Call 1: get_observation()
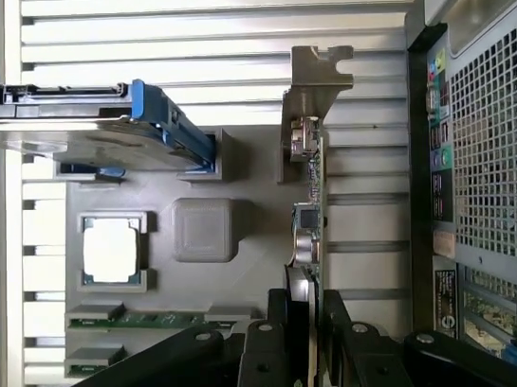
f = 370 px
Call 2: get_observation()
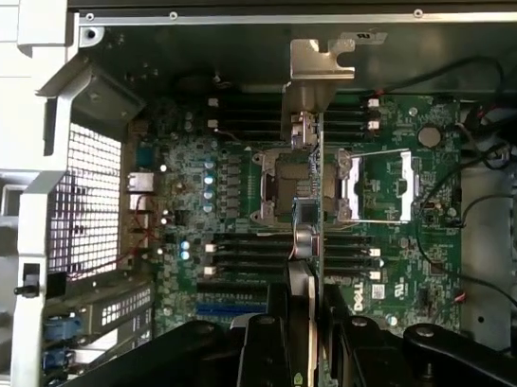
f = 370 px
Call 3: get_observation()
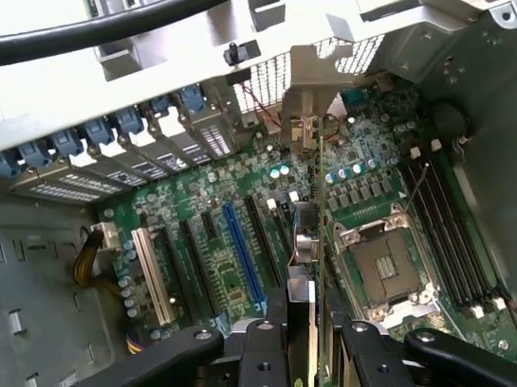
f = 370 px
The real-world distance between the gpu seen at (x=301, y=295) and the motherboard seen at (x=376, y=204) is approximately 21.9 centimeters.
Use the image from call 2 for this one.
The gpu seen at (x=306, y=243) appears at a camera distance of 15.3 centimeters.
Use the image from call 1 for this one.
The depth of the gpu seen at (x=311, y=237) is 15.0 centimeters.
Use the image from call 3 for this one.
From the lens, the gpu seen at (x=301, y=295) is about 13.8 centimeters away.
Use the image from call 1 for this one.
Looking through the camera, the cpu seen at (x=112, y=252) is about 30.3 centimeters away.
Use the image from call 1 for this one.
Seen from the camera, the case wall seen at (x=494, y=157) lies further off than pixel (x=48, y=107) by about 3.0 centimeters.
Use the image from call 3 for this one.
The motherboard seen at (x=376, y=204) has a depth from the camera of 33.5 centimeters.
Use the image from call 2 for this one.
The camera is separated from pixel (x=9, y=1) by 23.4 centimeters.
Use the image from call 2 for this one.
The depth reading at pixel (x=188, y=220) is 36.2 centimeters.
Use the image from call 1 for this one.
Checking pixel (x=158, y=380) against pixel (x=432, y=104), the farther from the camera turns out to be pixel (x=432, y=104).
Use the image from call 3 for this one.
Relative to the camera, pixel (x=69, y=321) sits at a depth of 26.8 centimeters.
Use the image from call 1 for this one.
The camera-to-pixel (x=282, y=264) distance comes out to 30.5 centimeters.
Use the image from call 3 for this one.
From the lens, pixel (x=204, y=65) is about 20.1 centimeters away.
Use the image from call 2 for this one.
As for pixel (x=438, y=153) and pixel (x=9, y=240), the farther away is pixel (x=9, y=240).
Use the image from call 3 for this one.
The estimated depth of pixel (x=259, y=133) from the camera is 33.8 centimeters.
